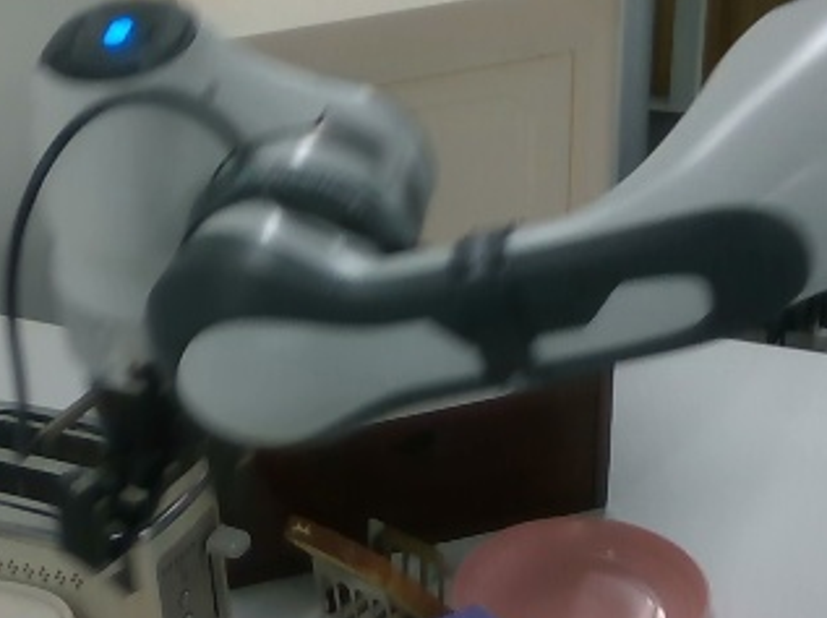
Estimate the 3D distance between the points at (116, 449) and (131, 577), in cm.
9.7
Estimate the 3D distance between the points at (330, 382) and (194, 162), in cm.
13.1
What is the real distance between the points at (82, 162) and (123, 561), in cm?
27.5
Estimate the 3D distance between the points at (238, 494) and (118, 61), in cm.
34.6
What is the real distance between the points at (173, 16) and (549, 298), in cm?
21.1
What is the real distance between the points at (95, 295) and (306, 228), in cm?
14.4
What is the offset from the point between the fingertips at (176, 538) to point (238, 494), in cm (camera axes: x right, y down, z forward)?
3.7, -2.6, 0.9
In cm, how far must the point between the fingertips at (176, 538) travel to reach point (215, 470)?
4.7
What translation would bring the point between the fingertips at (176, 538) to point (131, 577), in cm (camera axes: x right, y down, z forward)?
-2.3, 2.1, -3.8
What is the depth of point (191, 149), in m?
0.686
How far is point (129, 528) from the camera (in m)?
0.870
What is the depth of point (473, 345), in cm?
60.9
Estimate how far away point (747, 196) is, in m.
0.568
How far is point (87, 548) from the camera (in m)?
0.853
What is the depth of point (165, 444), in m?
0.823
